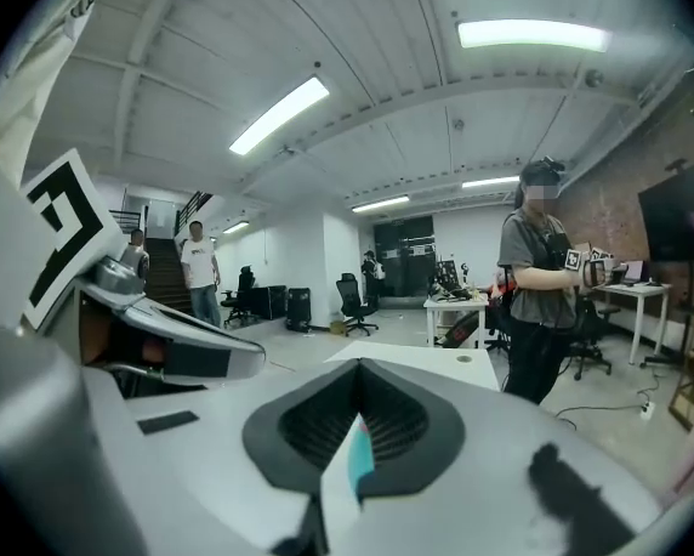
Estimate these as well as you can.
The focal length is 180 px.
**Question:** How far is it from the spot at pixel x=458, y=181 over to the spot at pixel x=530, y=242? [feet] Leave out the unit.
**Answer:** 9.6

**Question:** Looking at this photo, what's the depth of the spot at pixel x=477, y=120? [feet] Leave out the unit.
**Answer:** 4.8

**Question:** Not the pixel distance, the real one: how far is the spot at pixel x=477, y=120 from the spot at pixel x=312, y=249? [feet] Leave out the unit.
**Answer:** 11.3

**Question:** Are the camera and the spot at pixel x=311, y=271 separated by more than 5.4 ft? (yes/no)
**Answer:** Yes

